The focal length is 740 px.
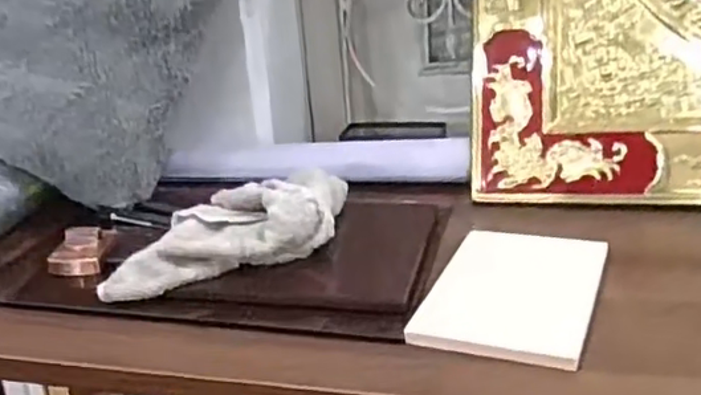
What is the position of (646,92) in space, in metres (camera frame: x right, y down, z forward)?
(0.213, -0.076, 0.543)

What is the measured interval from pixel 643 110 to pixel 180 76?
345 mm

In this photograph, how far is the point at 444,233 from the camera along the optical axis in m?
0.517

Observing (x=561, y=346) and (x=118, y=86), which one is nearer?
(x=561, y=346)

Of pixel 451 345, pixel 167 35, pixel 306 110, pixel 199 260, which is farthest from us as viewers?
pixel 306 110

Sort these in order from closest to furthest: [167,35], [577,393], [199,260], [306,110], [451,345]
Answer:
[577,393] → [451,345] → [199,260] → [167,35] → [306,110]

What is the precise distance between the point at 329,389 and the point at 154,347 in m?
0.112

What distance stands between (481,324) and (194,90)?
40.2cm

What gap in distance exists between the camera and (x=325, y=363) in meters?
0.378

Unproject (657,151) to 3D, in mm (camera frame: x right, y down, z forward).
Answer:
(219, -33, 537)

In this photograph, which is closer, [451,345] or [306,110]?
[451,345]

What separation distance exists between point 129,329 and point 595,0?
1.323 feet

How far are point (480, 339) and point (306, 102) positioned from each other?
19.19 inches

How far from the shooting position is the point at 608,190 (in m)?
0.546

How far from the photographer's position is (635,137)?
1.766ft

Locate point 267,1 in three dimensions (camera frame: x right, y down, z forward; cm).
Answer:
(-7.9, -18.4, 69.1)

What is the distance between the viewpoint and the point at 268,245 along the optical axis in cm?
45.4

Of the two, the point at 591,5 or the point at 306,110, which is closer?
the point at 591,5

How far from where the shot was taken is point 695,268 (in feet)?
1.503

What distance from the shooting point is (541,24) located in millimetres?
561

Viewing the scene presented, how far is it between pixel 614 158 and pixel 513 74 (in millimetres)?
95

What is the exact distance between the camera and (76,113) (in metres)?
0.538

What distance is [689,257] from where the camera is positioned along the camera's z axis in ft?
1.532
